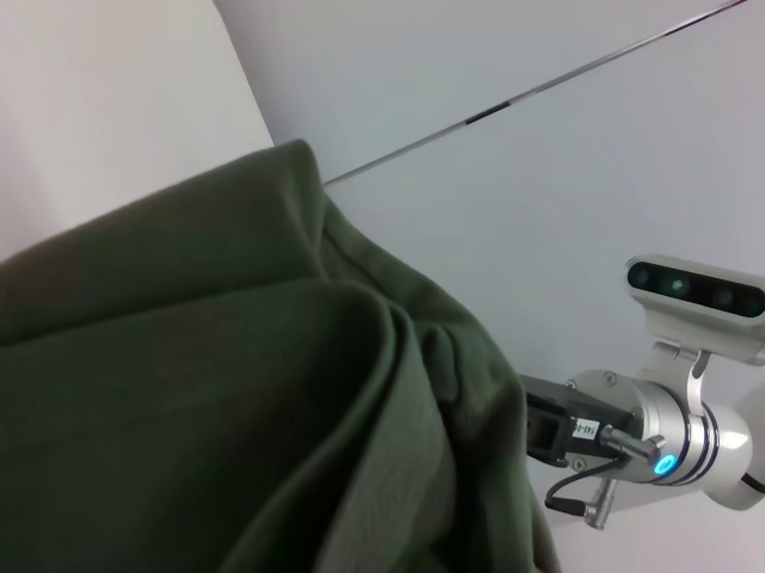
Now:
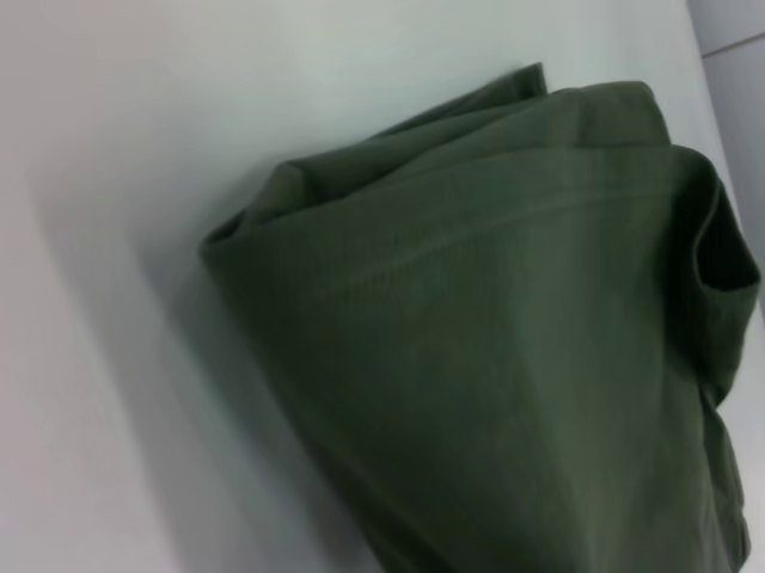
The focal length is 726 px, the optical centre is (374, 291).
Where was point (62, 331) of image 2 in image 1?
out of view
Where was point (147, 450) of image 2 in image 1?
out of view
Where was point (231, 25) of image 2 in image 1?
out of view
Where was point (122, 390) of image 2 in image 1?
out of view
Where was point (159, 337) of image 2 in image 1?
out of view
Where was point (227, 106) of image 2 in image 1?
out of view
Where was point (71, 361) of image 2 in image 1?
out of view
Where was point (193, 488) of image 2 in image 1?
out of view
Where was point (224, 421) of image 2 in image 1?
out of view
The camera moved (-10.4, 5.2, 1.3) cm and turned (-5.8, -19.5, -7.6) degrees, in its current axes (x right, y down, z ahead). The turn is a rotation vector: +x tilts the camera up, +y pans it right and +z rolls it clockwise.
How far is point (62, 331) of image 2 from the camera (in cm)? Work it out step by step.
Match in image 1: out of view, so can't triangulate
Depth ≈ 14.6 cm
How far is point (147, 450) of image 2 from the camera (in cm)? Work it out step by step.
Match in image 1: out of view, so can't triangulate
Depth ≈ 15.6 cm
